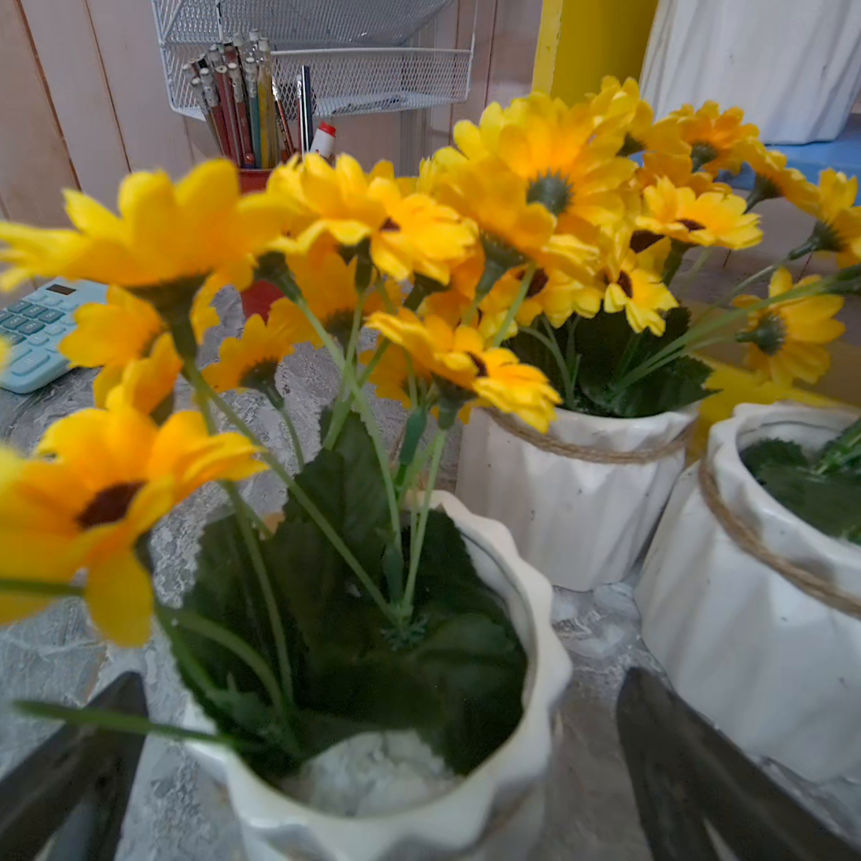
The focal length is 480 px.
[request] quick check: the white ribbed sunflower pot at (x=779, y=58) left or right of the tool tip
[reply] right
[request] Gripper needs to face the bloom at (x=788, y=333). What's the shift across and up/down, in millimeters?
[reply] right: 136 / up: 41
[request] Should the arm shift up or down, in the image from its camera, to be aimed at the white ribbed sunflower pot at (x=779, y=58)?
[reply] up
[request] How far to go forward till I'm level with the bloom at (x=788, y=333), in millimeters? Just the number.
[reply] 97
